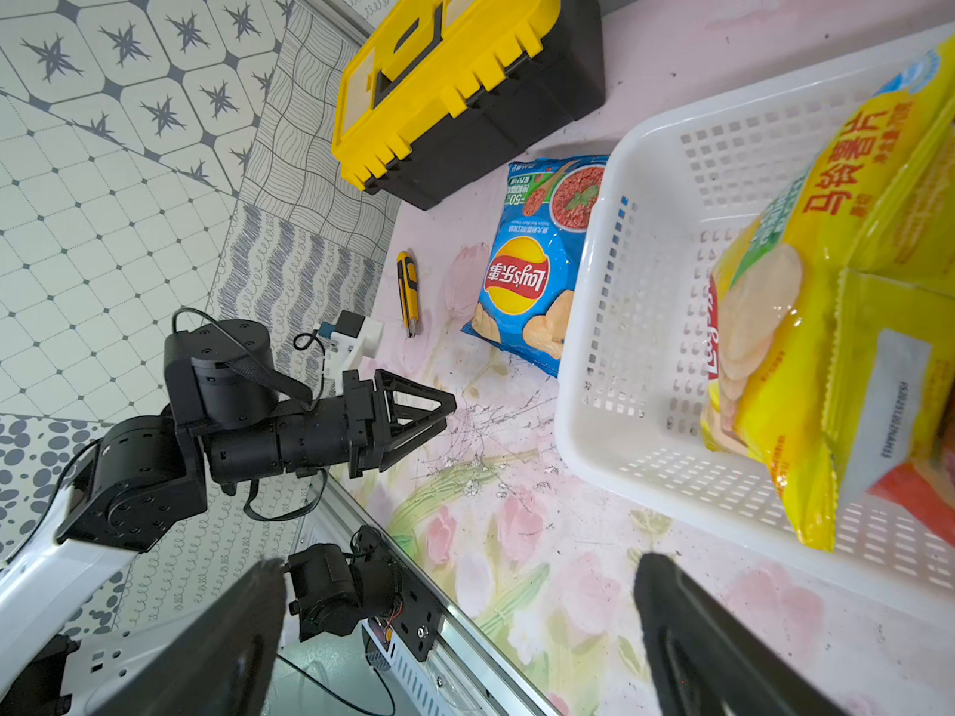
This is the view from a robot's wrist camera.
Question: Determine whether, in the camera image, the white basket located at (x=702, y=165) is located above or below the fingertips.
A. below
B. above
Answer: B

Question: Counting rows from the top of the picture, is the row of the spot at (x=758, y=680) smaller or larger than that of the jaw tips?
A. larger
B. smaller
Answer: A

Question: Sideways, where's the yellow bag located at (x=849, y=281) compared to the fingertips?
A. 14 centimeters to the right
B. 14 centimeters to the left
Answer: A

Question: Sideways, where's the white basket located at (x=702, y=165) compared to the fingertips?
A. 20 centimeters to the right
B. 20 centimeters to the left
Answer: A

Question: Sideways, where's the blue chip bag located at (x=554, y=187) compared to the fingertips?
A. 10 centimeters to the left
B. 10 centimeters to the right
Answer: B

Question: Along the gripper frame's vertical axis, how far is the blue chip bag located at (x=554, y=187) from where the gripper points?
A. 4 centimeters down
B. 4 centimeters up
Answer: B

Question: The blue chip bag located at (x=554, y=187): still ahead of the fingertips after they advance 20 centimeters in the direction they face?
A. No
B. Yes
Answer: B

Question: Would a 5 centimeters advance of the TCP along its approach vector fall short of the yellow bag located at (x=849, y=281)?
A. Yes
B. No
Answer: A

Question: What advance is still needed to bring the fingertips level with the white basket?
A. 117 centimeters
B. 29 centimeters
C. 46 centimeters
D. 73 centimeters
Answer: B

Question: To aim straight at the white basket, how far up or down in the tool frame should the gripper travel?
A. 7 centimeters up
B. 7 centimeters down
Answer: A

